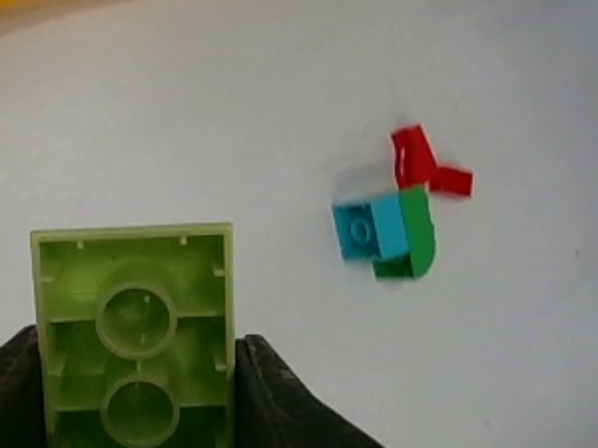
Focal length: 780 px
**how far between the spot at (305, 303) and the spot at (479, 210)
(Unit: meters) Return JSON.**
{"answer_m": 0.140}

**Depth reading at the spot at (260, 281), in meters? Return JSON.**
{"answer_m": 0.403}

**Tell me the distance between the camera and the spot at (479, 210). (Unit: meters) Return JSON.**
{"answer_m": 0.499}

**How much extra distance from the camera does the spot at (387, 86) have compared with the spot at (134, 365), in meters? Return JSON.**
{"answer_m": 0.334}

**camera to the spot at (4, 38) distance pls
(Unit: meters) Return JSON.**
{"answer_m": 0.331}

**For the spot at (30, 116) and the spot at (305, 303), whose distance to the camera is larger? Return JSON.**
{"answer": "spot at (305, 303)"}

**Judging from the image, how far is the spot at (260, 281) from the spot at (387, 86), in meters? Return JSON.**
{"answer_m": 0.140}

